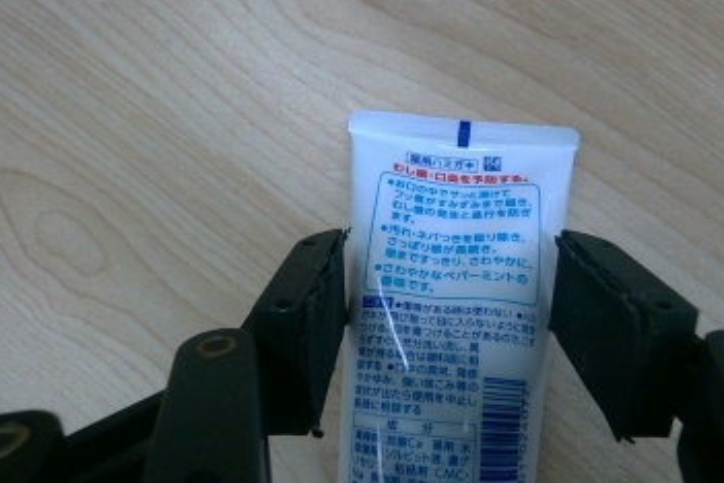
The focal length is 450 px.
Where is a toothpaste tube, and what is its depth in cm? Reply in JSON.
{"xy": [463, 182], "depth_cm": 9.9}
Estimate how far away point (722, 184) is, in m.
0.123
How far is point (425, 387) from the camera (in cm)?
9.1
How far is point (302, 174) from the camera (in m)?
0.128
